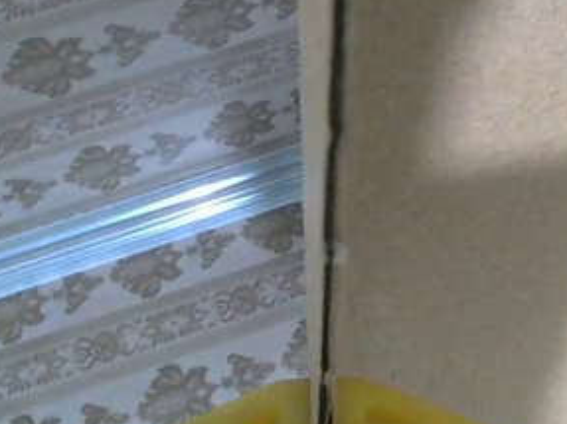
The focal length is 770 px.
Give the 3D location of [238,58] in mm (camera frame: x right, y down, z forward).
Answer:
(-39, -133, 657)

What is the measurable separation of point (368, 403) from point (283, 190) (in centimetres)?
69.8

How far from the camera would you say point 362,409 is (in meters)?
0.085

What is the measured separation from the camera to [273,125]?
2.458ft

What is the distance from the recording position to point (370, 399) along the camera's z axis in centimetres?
8.7

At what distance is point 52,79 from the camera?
615 millimetres

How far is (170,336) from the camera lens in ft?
2.404

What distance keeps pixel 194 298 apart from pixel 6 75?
27.4cm

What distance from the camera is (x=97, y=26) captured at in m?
0.583

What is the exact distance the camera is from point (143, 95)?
2.167ft

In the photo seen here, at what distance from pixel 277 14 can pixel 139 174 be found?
22.0 cm

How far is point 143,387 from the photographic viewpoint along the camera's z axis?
0.713 meters

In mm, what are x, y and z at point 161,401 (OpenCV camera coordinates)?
(-107, 165, 704)

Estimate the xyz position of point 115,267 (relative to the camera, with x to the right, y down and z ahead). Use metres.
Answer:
(-0.165, 0.053, 0.776)

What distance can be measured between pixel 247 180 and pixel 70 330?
0.220 meters

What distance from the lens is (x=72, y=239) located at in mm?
769

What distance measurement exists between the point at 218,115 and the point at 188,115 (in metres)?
0.029
